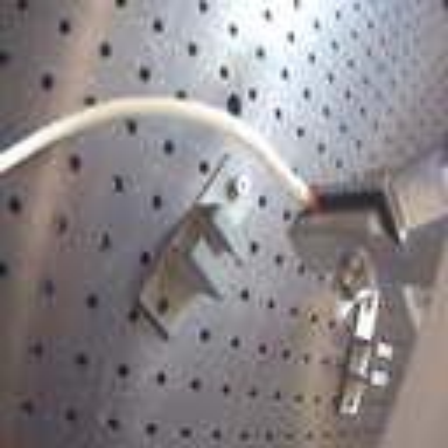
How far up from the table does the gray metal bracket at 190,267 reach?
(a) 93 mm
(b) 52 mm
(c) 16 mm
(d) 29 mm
(d) 29 mm

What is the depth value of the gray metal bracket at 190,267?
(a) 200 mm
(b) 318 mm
(a) 200 mm

